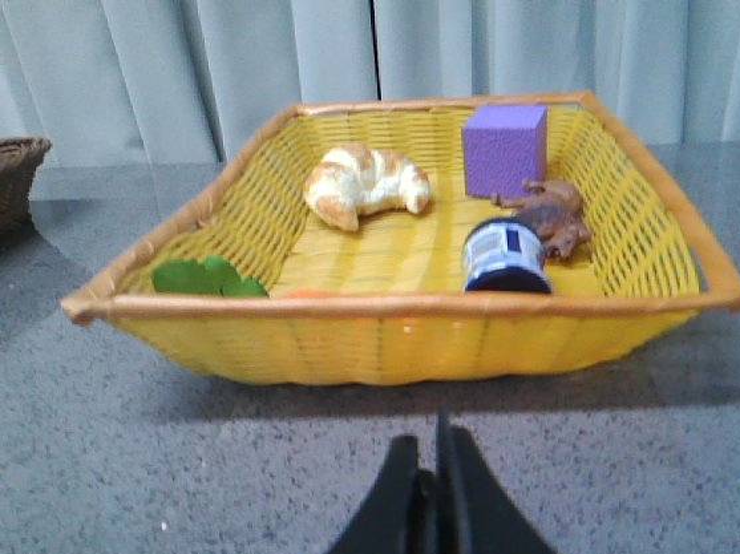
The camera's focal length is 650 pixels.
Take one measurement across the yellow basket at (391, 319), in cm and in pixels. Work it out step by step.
Actual span ≈ 29.2 cm
Edges: (121, 255), (707, 227)
Span in the image = √((707 − 121)² + (255 − 227)²) = 587 px
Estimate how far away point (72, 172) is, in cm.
77.3
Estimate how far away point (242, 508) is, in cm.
25.9
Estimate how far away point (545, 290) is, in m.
0.325
